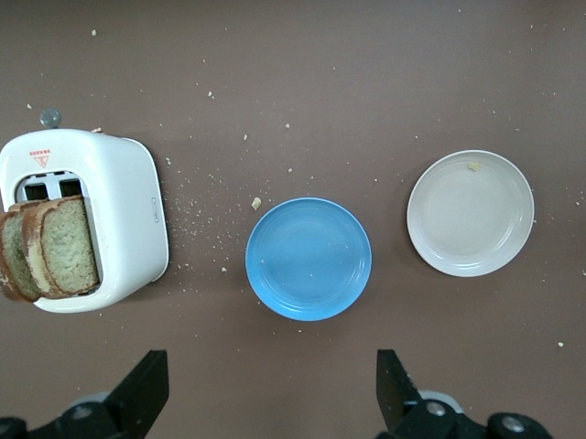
Query: Which sits closer to the camera, the spot at pixel (79, 258) or the spot at pixel (270, 155), in this frame?
Result: The spot at pixel (79, 258).
Query: Can you tell how far the spot at pixel (59, 272) is from the camera (millimetres)?
Result: About 369 millimetres.
Query: How far away does the spot at pixel (447, 135) sit from the point where this was shot (millimetres)?
Result: About 552 millimetres.
